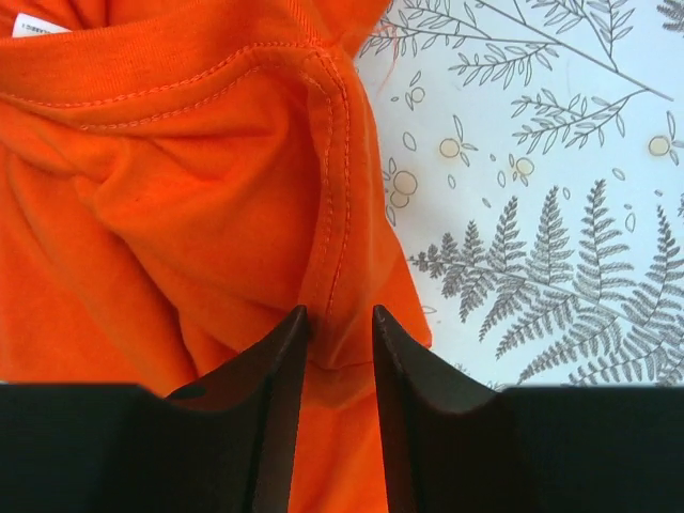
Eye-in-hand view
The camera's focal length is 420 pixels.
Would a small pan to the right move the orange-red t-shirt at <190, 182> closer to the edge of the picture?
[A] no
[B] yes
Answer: [B]
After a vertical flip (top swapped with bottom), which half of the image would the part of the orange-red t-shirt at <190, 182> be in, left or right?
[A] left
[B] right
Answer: [A]
